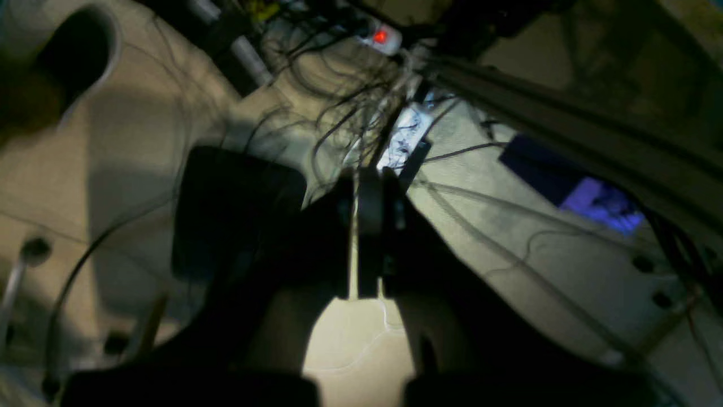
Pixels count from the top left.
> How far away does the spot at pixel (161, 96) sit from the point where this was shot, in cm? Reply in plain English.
The spot at pixel (161, 96) lies at roughly 35.6cm from the camera.
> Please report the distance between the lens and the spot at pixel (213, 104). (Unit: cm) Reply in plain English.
From the viewpoint of this photo, the spot at pixel (213, 104) is 36.7cm away.
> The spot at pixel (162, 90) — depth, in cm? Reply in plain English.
The z-distance from the camera to the spot at pixel (162, 90) is 35.3cm.
